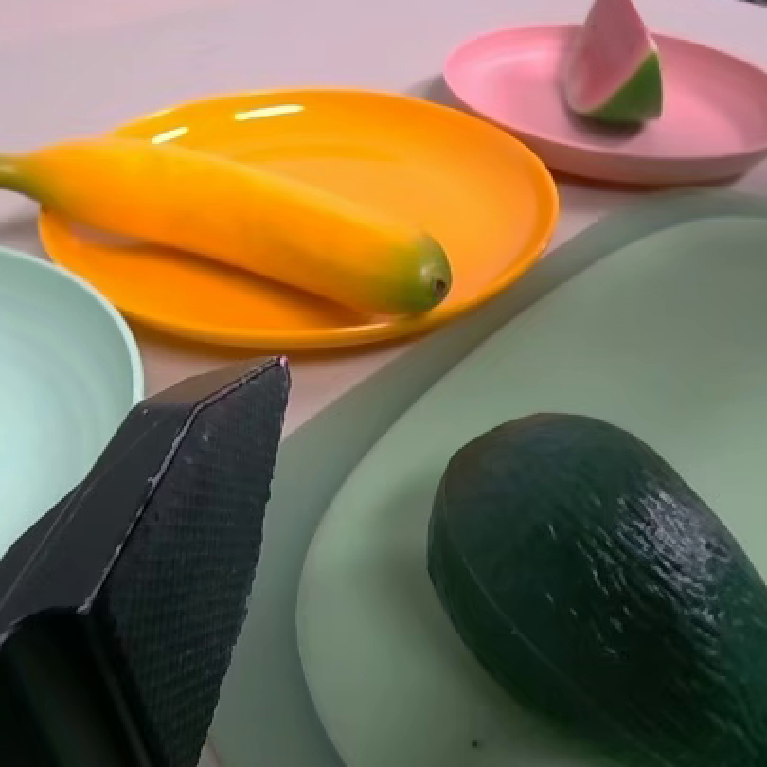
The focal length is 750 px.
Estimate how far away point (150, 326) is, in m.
0.23
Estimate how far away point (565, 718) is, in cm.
12.8
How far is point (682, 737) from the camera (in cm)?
11.8
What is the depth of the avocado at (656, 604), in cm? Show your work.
Physical size ~ 4.8 cm
Edge pixels: (531, 709), (735, 539)
Size in the image = sqrt((735 - 531)**2 + (709 - 539)**2) = 266 px
Depth = focal length * physical size / size in the image = 750 * 4.8 / 266 = 13.5 cm
